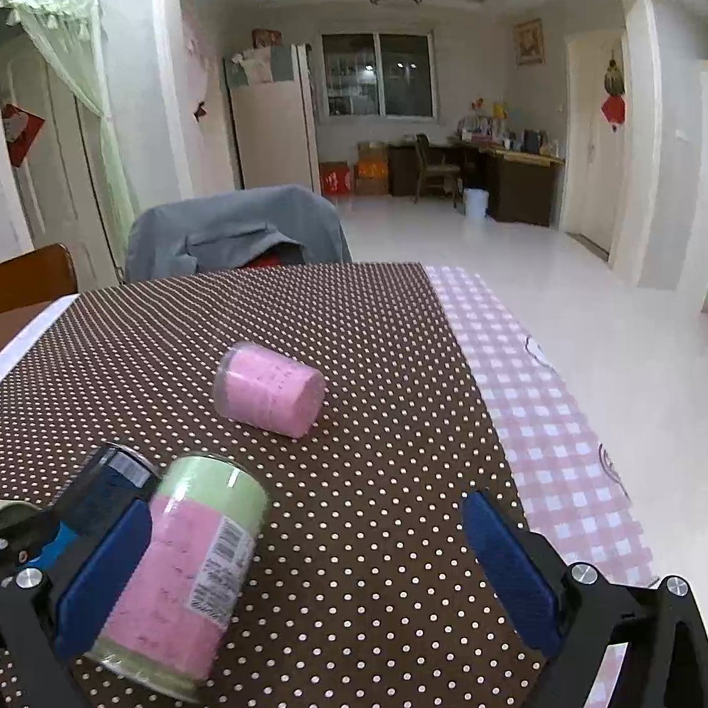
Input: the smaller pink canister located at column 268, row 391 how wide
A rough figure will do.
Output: 2 in
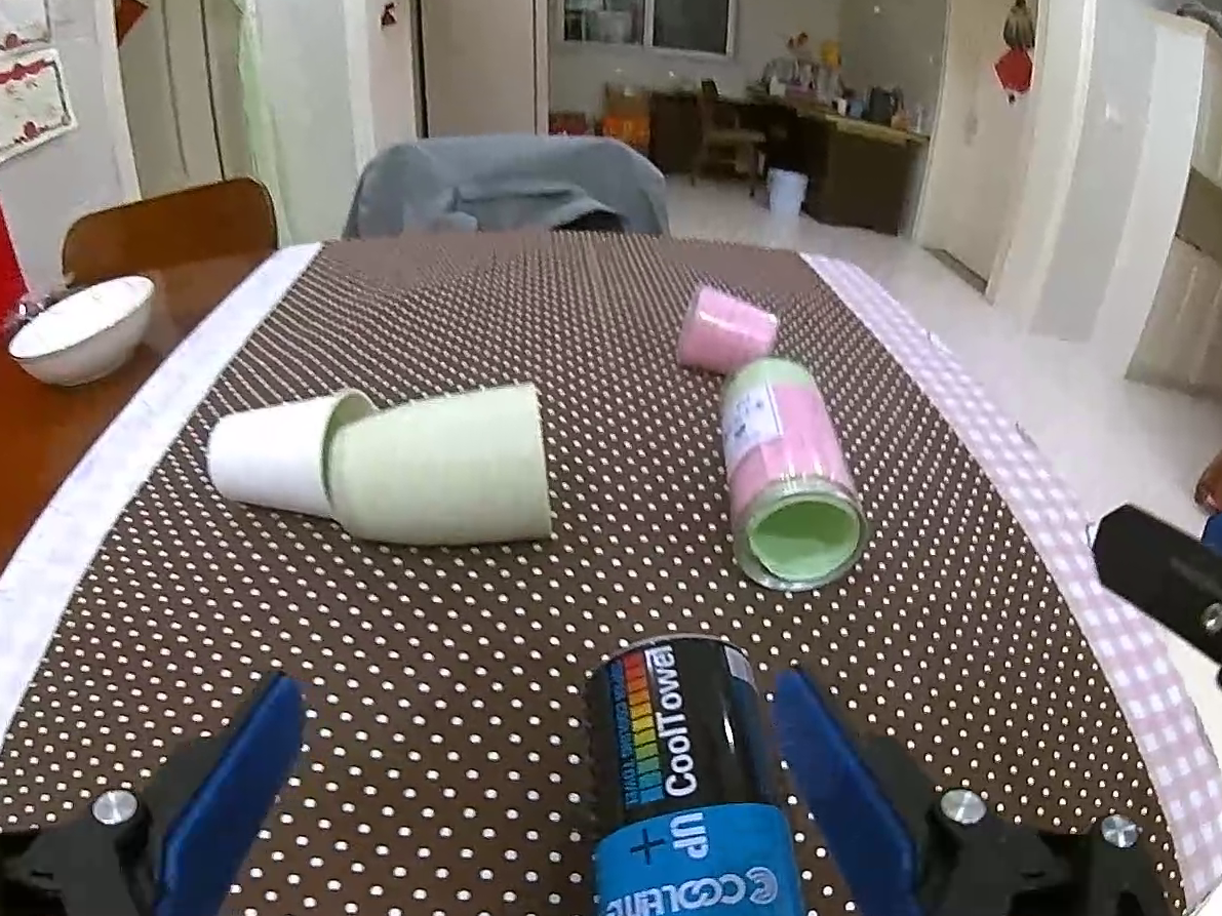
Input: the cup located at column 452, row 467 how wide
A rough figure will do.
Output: 3 in
